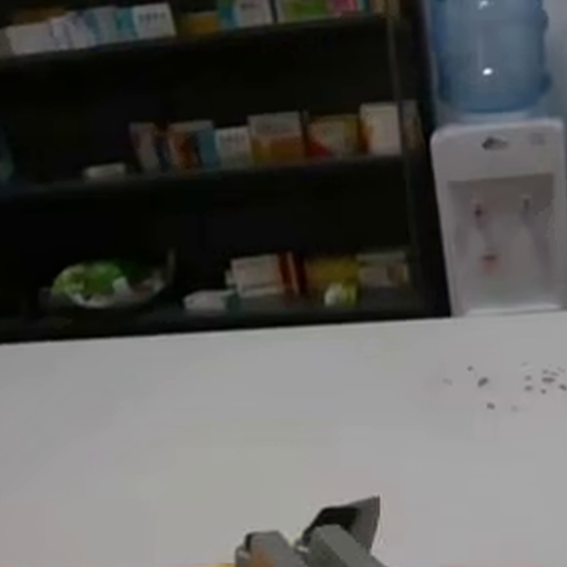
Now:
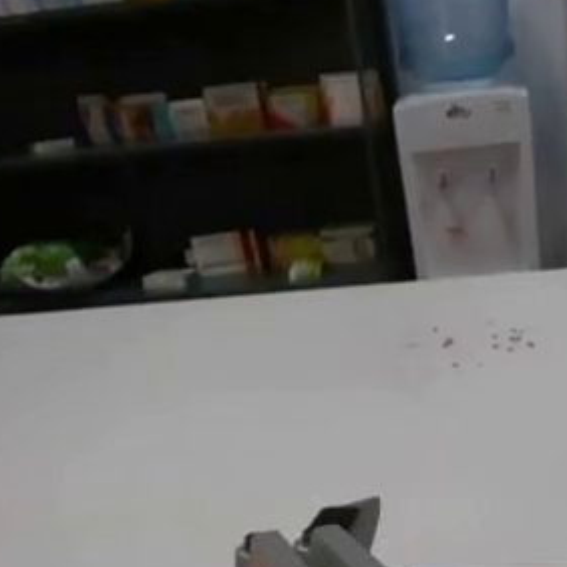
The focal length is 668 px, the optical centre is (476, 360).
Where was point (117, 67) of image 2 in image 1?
[168, 96]
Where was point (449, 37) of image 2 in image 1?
[487, 70]
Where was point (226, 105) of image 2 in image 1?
[269, 133]
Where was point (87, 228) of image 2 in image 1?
[133, 250]
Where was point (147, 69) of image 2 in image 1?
[196, 98]
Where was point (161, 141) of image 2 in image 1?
[206, 168]
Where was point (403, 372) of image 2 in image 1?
[438, 412]
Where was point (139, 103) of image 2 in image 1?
[187, 131]
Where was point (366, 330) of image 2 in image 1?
[403, 367]
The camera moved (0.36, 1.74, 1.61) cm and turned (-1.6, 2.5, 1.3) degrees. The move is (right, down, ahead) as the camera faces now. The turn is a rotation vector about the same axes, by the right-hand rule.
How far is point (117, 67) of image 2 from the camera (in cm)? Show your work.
Match in image 1: (168, 96)
Lens distortion: small
With the camera's turn undone = (168, 96) rotated by (1.6, -2.5, -1.3) degrees = (122, 76)
Disparity in y = 76 - 67 = 9 px, too small to triangulate
Depth ≈ 174.2 cm
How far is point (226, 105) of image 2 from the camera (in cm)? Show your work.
Match in image 1: (269, 133)
Lens distortion: small
With the camera's turn undone = (269, 133) rotated by (1.6, -2.5, -1.3) degrees = (229, 114)
Disparity in y = 114 - 105 = 9 px, too small to triangulate
Depth ≈ 166.9 cm
